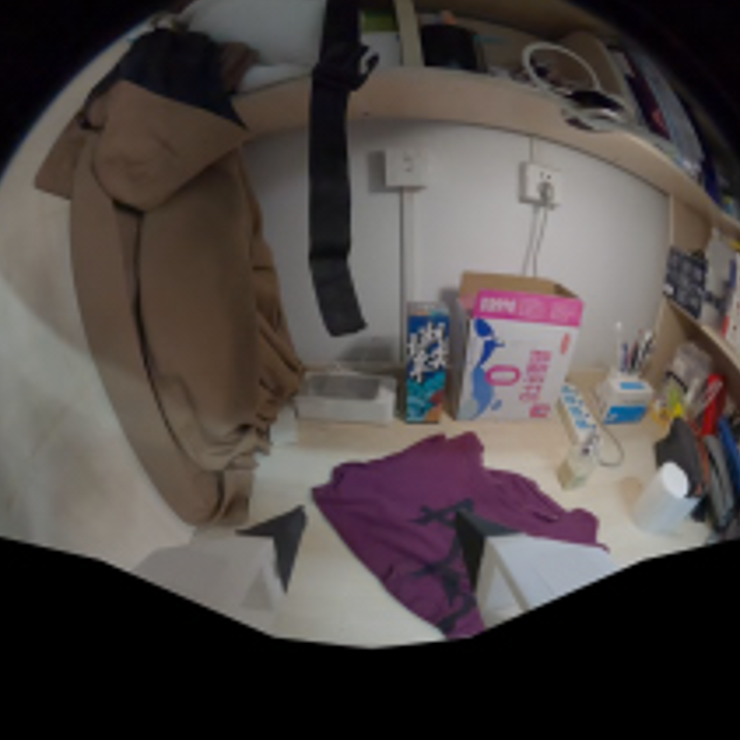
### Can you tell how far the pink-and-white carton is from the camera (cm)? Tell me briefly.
Roughly 50.4 centimeters from the viewpoint.

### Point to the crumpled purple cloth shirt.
[440, 513]

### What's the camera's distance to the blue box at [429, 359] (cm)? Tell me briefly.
52.7 centimeters.

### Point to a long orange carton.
I can't tell, because I don't see any long orange carton.

